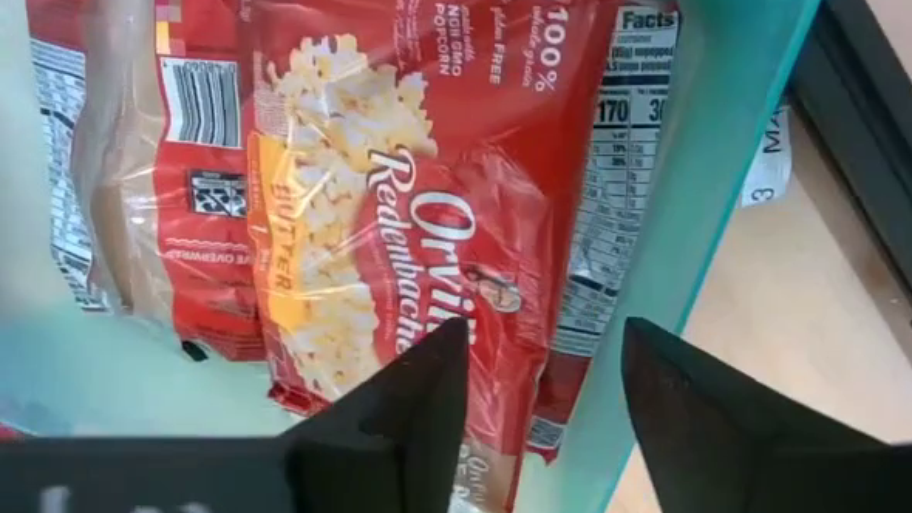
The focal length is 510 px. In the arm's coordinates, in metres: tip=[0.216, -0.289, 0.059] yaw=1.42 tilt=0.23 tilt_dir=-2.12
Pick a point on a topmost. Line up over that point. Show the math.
Topmost: at (419, 176)
Where the gripper would land: (558, 311)
Gap right in the image ~ -0.034 m
Gap up in the image ~ 0.032 m
Image right, in the arm's axes = (cos(yaw), sin(yaw)) = (cos(1.42), sin(1.42)) = (0.150, 0.989)
Image up, in the arm's axes = (-sin(yaw), cos(yaw)) = (-0.989, 0.150)
Move = gap right * image right + gap up * image up = -0.034 * (0.150, 0.989) + 0.032 * (-0.989, 0.150) = (-0.037, -0.029) m
Goal = tip + move = (0.216, -0.289) + (-0.037, -0.029) = (0.179, -0.318) m
Length of the move = sqrt((-0.037)**2 + (-0.029)**2) = 0.047 m
Lined up before moving (within 0.02 m)? 0.047 >= 0.02, so no
